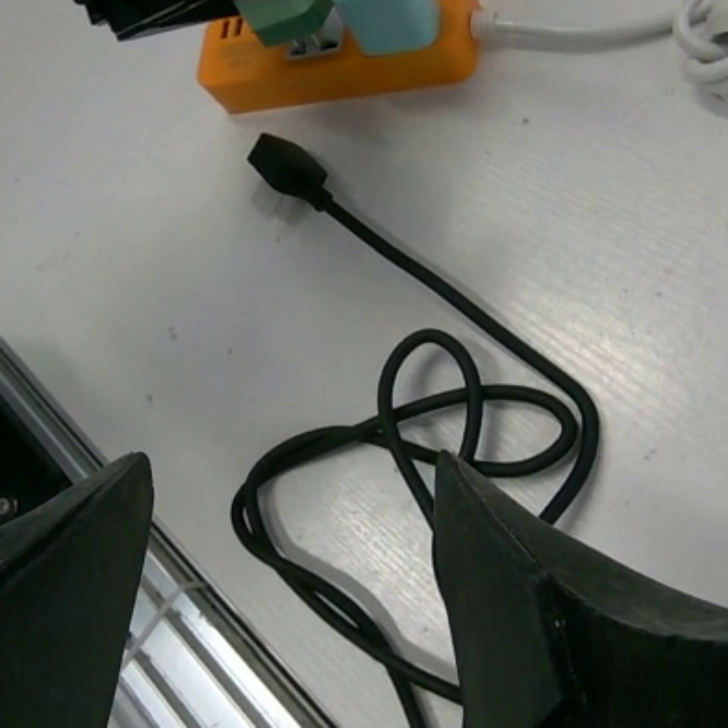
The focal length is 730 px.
how far is the black plug in front of gripper along the direction its pointing
Answer in metres. Something like 0.247m.
Could you estimate how far the small orange plastic power strip is from the fingertips of the gripper in metres? It's 0.319m.
Left of the end effector or right of it, where's the black plug? Left, as far as I can tell.
